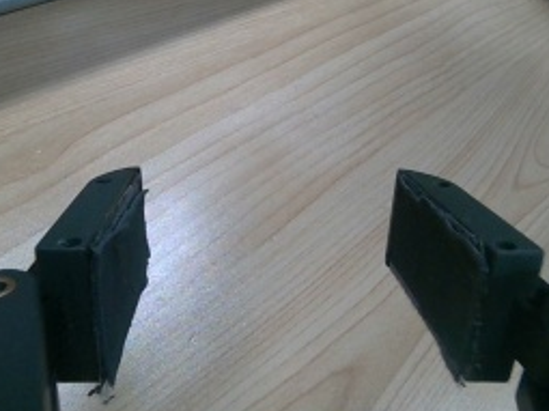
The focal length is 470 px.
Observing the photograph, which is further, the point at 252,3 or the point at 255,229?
the point at 252,3

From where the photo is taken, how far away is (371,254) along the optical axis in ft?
0.629

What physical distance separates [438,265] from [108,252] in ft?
0.203

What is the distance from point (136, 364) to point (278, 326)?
0.163ft

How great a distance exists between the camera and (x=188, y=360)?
0.480 feet

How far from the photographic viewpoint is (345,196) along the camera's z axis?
7.98 inches

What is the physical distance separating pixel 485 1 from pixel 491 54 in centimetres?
6.0

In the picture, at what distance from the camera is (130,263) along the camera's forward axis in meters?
0.097

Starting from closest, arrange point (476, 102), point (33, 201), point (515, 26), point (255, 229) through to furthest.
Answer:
point (33, 201), point (255, 229), point (476, 102), point (515, 26)

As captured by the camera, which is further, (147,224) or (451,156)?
(451,156)

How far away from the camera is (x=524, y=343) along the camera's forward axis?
0.079m

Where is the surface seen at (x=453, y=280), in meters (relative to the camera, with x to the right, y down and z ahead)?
(0.032, 0.014, 0.087)

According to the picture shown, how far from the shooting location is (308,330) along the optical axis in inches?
6.53

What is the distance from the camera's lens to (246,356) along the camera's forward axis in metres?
0.153

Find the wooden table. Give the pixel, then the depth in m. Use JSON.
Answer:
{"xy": [268, 91], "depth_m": 0.220}

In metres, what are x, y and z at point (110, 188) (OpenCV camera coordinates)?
(-0.035, -0.004, 0.098)

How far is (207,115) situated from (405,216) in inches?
4.68

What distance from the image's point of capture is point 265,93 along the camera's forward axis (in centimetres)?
21.8
